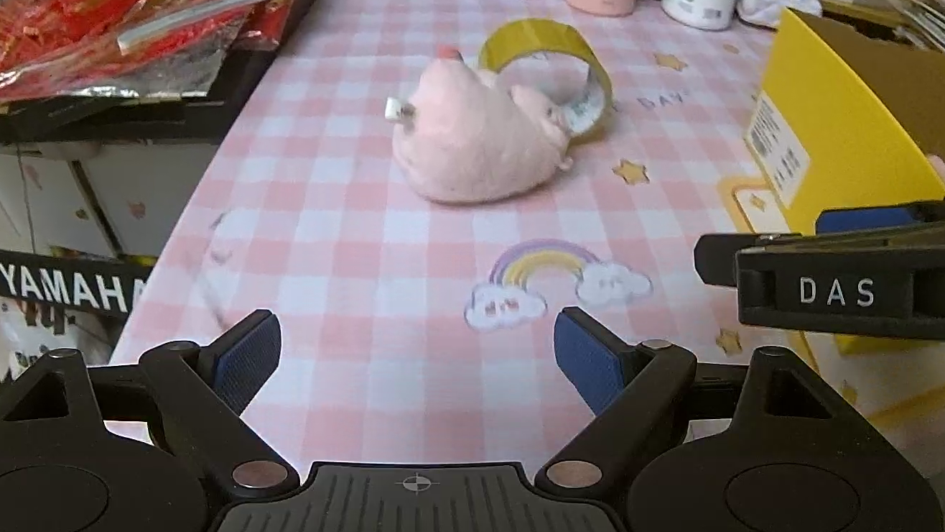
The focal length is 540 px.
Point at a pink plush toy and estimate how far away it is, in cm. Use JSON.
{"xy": [471, 141], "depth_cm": 29.5}
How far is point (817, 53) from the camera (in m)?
0.279
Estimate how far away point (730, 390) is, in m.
0.082
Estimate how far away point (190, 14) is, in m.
0.436
